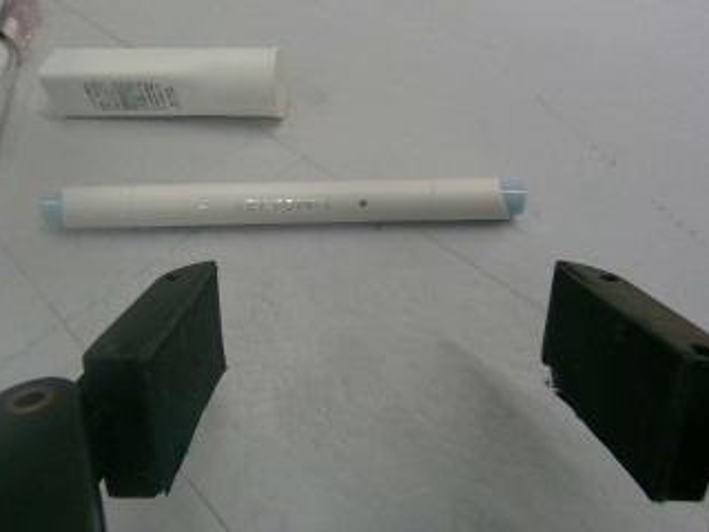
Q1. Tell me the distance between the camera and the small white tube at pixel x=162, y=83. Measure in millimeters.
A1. 169 mm

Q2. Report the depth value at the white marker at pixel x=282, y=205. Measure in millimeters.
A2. 145 mm

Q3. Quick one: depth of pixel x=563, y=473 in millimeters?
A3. 110 mm

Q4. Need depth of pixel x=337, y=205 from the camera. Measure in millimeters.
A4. 145 mm

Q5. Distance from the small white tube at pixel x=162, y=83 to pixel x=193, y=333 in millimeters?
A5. 124 mm

